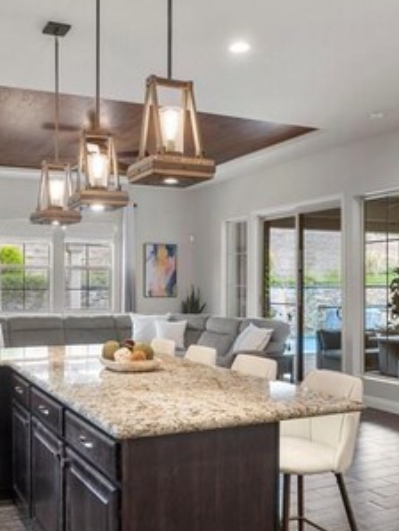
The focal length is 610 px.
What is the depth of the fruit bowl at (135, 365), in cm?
304.0
